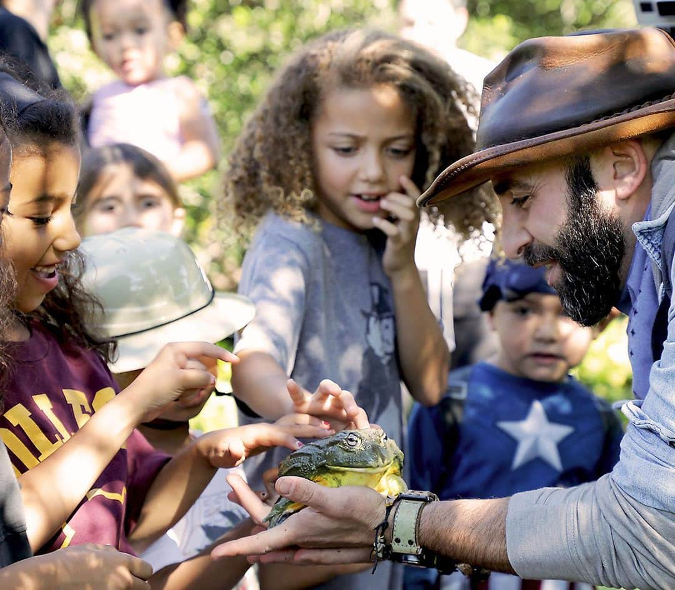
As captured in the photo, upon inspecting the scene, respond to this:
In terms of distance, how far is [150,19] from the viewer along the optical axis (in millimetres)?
5746

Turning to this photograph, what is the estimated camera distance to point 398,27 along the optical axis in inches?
263

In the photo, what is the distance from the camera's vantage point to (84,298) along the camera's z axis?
9.68 ft

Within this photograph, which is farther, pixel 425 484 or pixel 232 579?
pixel 425 484

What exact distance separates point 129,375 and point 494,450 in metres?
1.81

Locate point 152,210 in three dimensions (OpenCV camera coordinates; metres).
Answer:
(-0.87, -0.40, 4.54)

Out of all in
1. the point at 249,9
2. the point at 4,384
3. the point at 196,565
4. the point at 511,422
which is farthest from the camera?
the point at 249,9

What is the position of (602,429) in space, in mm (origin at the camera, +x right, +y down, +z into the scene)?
(1209, 615, 4426)

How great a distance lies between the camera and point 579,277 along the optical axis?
2836 mm

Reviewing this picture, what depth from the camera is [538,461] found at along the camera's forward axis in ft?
14.2

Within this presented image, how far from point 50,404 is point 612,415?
2.85 m

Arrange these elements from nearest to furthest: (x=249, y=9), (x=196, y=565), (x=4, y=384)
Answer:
(x=4, y=384)
(x=196, y=565)
(x=249, y=9)

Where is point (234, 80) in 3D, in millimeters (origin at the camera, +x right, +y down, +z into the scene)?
(-1057, -2187, 9898)

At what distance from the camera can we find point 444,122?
3.80 meters

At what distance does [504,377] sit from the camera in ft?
14.8

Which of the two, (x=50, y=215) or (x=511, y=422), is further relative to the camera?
(x=511, y=422)

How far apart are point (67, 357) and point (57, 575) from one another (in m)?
0.78

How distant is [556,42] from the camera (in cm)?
273

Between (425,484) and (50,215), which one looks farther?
(425,484)

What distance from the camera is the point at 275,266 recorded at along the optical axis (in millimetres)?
3502

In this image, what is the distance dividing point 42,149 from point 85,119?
3308 mm

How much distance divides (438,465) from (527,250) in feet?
5.43

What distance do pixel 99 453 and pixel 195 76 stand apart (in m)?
8.12
